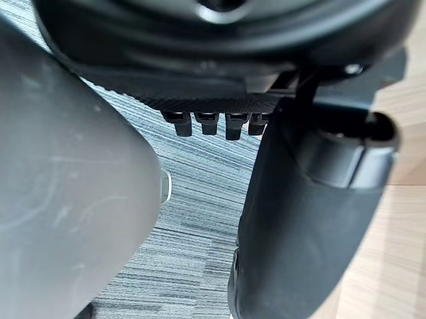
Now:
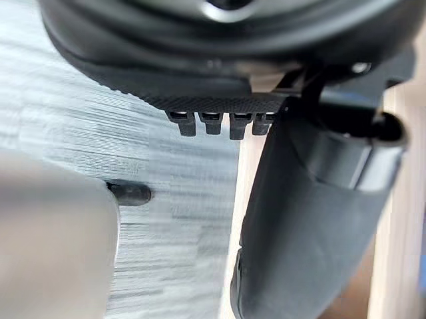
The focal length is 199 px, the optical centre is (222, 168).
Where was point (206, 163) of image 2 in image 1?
[227, 168]
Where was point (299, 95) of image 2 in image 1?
on the gripper
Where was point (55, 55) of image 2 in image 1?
hidden
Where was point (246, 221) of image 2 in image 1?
on the gripper
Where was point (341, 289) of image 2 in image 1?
moved
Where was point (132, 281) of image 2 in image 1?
[129, 291]
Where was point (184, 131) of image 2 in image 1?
on the gripper
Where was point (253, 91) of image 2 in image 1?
on the gripper
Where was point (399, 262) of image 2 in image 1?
out of view
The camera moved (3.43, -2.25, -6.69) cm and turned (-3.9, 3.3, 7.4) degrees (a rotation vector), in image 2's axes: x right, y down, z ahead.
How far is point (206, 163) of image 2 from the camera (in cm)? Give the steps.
In image 1: (227, 168)
Lens distortion: small
Without the rotation = (227, 168) rotated by (3.9, -3.3, -7.4) degrees = (215, 155)
Parallax in x = 215 − 206 = 9 px, too small to triangulate
Depth ≈ 68.2 cm
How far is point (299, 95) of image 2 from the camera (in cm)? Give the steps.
In image 1: it moves with the camera, so can't triangulate
Depth ≈ 5.5 cm
